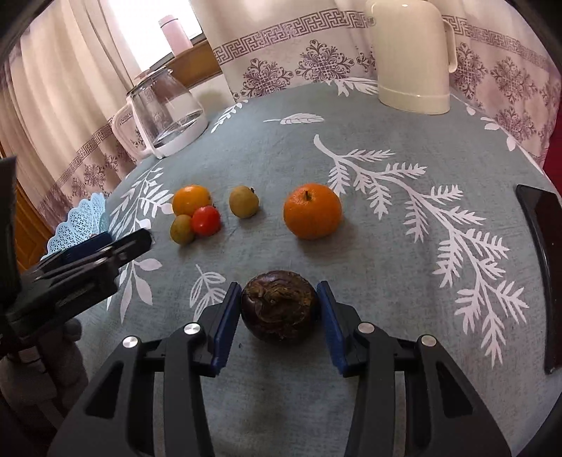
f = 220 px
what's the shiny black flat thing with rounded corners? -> it looks like a smartphone.
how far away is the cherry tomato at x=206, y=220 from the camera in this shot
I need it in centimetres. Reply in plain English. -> Its depth is about 18.1 centimeters.
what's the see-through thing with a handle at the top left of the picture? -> it's a glass jug or kettle with a white handle.
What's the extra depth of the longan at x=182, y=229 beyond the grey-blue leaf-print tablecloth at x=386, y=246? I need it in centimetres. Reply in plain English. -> Close to 5.6 centimeters.
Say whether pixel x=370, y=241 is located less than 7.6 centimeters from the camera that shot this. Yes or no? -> no
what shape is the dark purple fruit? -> it's round, like a slightly squashed ball.
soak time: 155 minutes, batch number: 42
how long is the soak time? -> the soak time is 155 minutes.
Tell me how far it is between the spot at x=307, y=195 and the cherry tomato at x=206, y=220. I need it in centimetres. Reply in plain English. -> Estimated: 9.4 centimeters.
